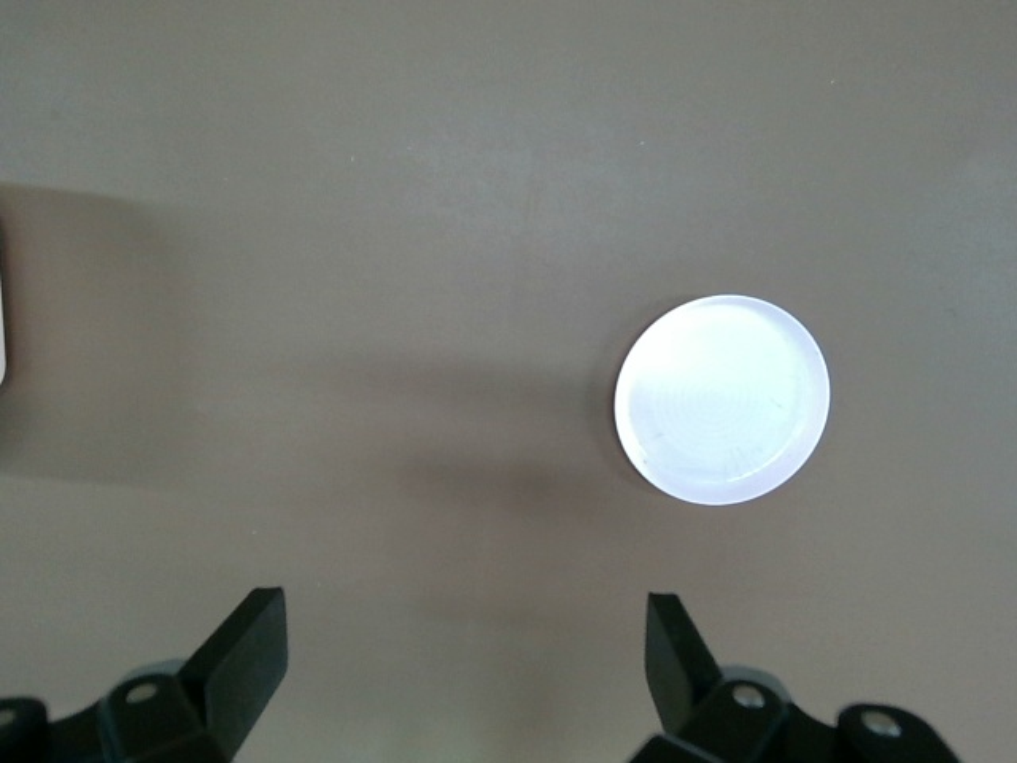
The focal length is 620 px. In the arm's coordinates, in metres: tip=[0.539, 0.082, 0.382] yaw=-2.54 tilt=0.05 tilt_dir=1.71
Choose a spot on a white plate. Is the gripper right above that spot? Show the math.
White plate: pixel (722, 396)
Where the gripper would land: (505, 382)
Error right in the image ≈ 0.192 m
Error up in the image ≈ -0.014 m
Image right, in the arm's axes = (cos(yaw), sin(yaw)) = (cos(-2.54), sin(-2.54)) = (-0.824, -0.566)
Image up, in the arm's axes = (-sin(yaw), cos(yaw)) = (0.566, -0.824)
Move = error right · image right + error up · image up = 0.192 · (-0.824, -0.566) + (-0.014) · (0.566, -0.824) = (-0.166, -0.097) m
Goal = tip + move = (0.539, 0.082) + (-0.166, -0.097) = (0.373, -0.015) m
Length of the move = √((-0.166)² + (-0.097)²) = 0.192 m
Lined up (within 0.02 m)? 0.192 ≥ 0.02, so no
